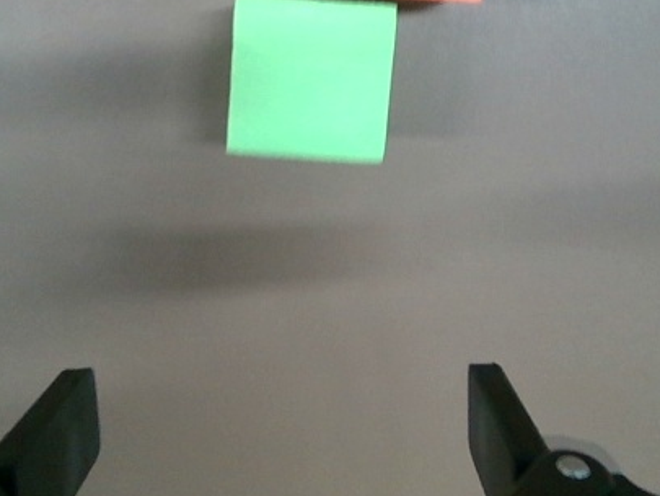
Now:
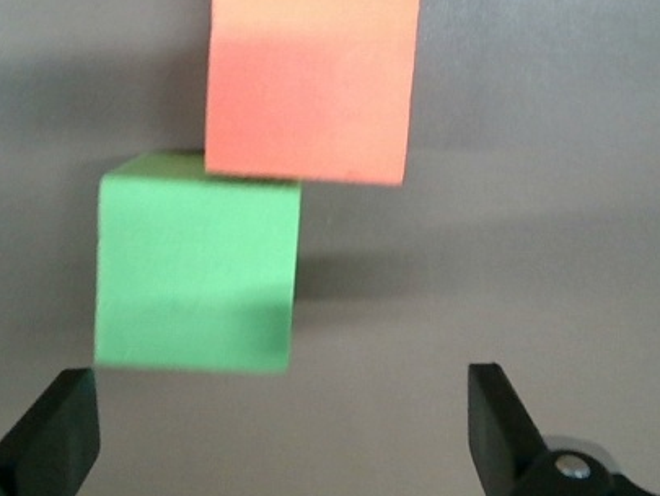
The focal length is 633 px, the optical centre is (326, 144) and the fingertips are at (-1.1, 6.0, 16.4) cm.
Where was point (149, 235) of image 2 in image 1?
[273, 44]
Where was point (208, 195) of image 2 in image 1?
[322, 10]
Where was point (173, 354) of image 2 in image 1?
[293, 141]
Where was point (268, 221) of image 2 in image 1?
[370, 32]
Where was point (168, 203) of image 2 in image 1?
[289, 16]
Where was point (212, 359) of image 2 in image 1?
[321, 149]
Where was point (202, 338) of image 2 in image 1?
[314, 131]
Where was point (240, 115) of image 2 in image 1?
out of view
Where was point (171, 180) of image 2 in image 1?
out of view
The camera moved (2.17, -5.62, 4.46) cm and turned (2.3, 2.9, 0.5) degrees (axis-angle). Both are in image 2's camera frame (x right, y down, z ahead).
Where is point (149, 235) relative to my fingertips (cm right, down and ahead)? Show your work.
In image 1: (273, 44)
Lens distortion: small
Without the rotation = (273, 44) rotated by (-2.3, -2.9, -0.5) degrees = (240, 70)
Parallax in y = 70 − 235 = -165 px
Pixels from centre = 70 − 144 = -74 px
Depth = (focal length × move down − pixels from centre × move ahead) / parallax = (633 × (-5.62) − (-74) × 4.46) / (-165) = (-3557.46 − (-330.04)) / (-165) = -3227.42 / (-165) = 19.6 cm
Right of the camera = (x − centre x) × depth / focal length = (149 − 326) × 19.6 / 633 = -5.5 cm
Down from the camera = (y − centre y) × depth / focal length = (235 − 144) × 19.6 / 633 = 2.8 cm
From the fingertips = (right, down, depth) − fingertips = (-5.5, 2.8, 19.6) − (-1.1, 6.0, 16.4) = (-4.4, -3.2, 3.2) cm
Would the fingertips close on that exact spot? no
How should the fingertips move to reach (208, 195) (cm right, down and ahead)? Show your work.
In image 1: (322, 10)
Lens distortion: small
Without the rotation = (322, 10) rotated by (-2.3, -2.9, -0.5) degrees = (289, 36)
Parallax in y = 36 − 195 = -159 px
Pixels from centre = 36 − 144 = -108 px
Depth = (focal length × move down − pixels from centre × move ahead) / parallax = (633 × (-5.62) − (-108) × 4.46) / (-159) = (-3557.46 − (-481.68)) / (-159) = -3075.78 / (-159) = 19.3 cm
Right of the camera = (x − centre x) × depth / focal length = (208 − 326) × 19.3 / 633 = -3.6 cm
Down from the camera = (y − centre y) × depth / focal length = (195 − 144) × 19.3 / 633 = 1.6 cm
From the fingertips = (right, down, depth) − fingertips = (-3.6, 1.6, 19.3) − (-1.1, 6.0, 16.4) = (-2.5, -4.4, 2.9) cm
Would the fingertips close on that exact spot? no
